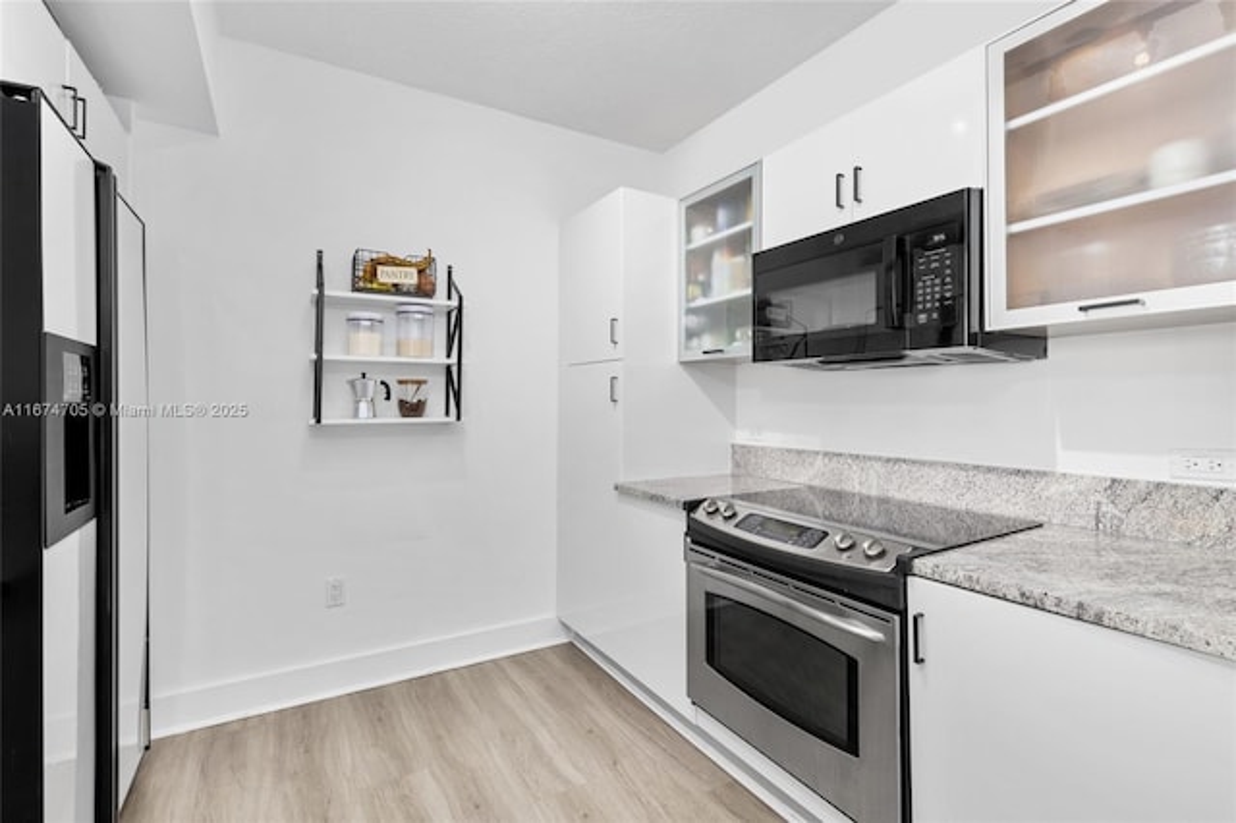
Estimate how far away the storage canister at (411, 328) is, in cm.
261.7
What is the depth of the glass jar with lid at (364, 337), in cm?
251.8
